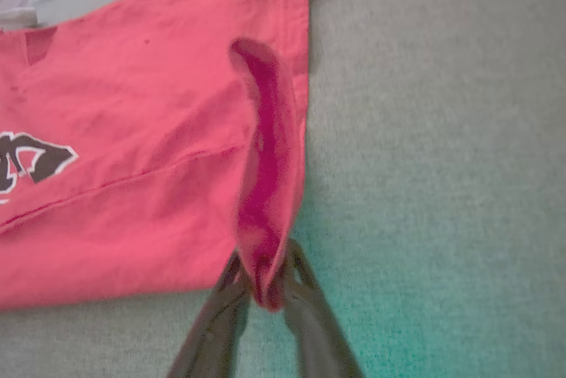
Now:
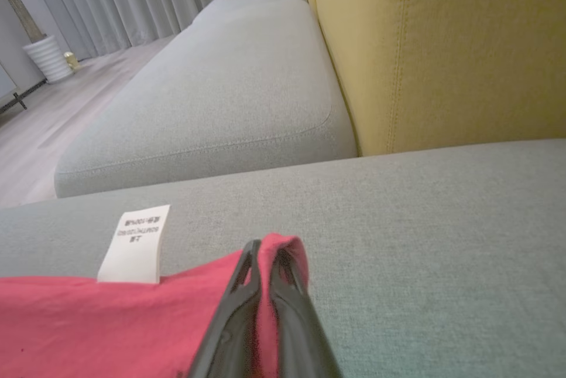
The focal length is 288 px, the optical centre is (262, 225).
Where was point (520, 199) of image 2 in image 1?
out of view
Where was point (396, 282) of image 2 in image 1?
out of view
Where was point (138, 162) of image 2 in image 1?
out of view
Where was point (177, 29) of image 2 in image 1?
out of view
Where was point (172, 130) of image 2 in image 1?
out of view
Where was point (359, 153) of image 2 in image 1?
out of view
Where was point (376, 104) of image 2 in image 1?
out of view
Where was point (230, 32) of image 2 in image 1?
out of view
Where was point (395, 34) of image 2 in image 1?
out of view
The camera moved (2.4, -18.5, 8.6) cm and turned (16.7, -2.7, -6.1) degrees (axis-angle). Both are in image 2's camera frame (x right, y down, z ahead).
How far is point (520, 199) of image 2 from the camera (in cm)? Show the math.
In image 1: out of view, so can't triangulate
Depth ≈ 20.9 cm
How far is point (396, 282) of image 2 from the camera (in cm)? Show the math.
In image 1: out of view, so can't triangulate
Depth ≈ 17.8 cm
